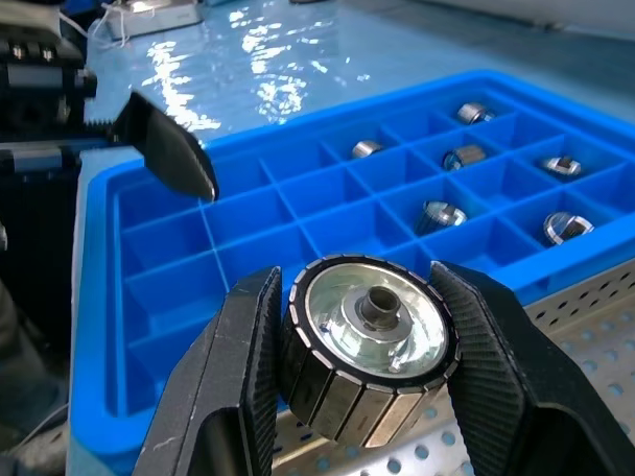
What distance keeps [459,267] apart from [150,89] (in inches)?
25.37

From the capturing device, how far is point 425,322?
0.276ft

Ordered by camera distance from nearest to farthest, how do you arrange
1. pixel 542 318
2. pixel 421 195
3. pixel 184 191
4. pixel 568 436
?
pixel 568 436 < pixel 184 191 < pixel 542 318 < pixel 421 195

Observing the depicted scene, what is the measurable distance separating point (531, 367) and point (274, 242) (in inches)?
8.13

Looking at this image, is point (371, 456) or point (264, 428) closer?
point (264, 428)

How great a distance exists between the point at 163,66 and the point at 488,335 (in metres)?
0.780

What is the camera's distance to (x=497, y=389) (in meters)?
0.067

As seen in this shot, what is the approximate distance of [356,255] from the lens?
0.304 feet

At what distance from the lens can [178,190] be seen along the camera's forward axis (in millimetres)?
183

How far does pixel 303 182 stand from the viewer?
0.302m

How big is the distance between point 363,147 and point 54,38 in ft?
0.712

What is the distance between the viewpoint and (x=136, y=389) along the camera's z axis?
188 mm

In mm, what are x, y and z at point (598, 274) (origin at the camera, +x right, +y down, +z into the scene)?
(142, 18, 211)

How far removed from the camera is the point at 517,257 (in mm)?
242

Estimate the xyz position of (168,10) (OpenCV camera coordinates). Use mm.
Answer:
(-341, -520, 926)

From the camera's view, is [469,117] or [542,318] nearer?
[542,318]

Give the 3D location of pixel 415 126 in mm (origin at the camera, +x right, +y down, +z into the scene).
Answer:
(87, -99, 370)

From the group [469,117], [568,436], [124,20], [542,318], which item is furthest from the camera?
[124,20]

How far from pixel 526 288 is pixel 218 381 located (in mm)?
168

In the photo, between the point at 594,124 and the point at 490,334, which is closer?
the point at 490,334

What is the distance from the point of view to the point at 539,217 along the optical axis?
0.867 ft

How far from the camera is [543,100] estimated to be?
329 mm

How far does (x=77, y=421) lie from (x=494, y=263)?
0.231m
